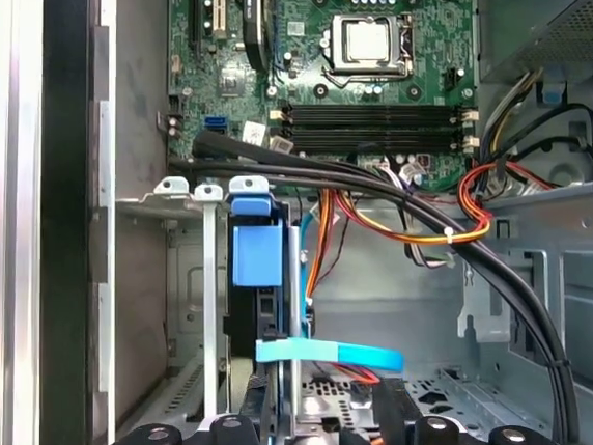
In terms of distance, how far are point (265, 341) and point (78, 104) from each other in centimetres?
12.3

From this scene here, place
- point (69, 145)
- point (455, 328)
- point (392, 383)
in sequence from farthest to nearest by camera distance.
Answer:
point (455, 328) → point (69, 145) → point (392, 383)

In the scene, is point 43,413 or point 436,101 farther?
point 436,101

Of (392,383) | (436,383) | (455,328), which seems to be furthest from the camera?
(455,328)

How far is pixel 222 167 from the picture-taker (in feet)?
0.85

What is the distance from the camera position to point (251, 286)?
18.3 centimetres

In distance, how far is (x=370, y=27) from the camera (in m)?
0.33

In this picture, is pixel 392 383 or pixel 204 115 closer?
pixel 392 383

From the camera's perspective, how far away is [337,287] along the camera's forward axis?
33.5 centimetres

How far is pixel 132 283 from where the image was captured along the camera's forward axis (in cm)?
25.0

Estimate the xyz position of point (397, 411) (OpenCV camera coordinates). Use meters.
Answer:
(0.030, 0.056, 0.119)

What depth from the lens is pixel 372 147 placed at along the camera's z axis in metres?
0.32

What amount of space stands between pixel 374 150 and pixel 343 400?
18.5cm

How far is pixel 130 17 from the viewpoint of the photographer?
0.827 ft

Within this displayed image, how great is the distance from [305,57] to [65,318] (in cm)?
25.7

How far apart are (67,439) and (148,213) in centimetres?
12.6

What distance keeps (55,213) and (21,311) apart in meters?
0.23

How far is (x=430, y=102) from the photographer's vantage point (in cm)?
32.8

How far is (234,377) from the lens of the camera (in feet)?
0.60

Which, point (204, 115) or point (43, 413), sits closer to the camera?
point (43, 413)

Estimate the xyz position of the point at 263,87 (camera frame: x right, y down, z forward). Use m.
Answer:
(-0.026, -0.107, 0.327)

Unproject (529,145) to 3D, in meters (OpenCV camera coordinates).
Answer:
(0.193, -0.064, 0.336)

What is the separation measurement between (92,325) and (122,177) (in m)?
0.10
